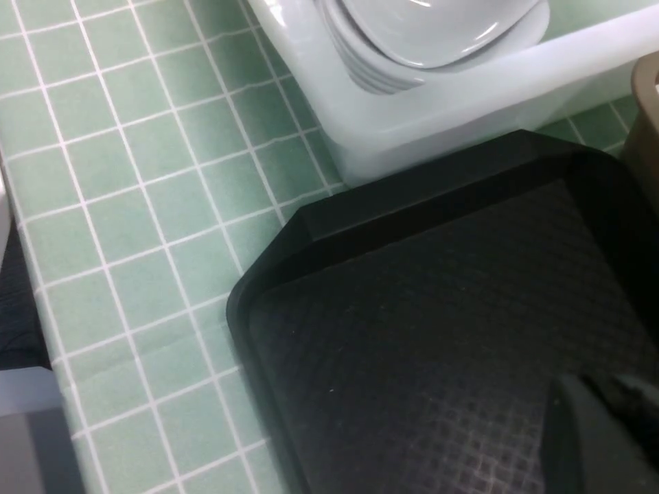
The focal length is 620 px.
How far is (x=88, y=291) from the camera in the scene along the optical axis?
0.42 m

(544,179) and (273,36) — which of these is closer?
(273,36)

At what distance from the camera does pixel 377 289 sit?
0.42 m

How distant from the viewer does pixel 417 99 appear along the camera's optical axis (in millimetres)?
307

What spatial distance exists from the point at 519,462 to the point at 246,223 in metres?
0.24

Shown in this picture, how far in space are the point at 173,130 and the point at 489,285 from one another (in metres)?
0.25

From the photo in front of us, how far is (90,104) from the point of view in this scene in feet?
1.51

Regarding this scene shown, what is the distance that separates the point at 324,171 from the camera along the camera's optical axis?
453 millimetres

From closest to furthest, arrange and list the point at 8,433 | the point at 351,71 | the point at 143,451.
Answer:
the point at 351,71, the point at 143,451, the point at 8,433

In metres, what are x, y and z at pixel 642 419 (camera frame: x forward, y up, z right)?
(0.091, -0.026, 0.047)

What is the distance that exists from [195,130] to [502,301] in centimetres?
25.1

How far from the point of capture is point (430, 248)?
1.420 feet

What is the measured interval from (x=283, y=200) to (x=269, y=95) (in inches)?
3.38

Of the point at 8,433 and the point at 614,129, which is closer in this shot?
the point at 614,129

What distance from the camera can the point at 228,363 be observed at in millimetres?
404

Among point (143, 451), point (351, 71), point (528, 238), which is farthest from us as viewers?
point (528, 238)

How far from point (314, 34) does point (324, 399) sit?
0.22m

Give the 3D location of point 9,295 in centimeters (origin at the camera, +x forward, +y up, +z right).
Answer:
(116.1, -8.8, -57.2)

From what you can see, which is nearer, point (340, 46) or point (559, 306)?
point (340, 46)

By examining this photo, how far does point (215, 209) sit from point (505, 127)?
21.0 centimetres

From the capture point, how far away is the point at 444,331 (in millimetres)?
413

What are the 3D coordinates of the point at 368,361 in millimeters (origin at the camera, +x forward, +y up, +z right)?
(404, -75, 25)

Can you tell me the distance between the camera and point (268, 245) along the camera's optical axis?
408 millimetres
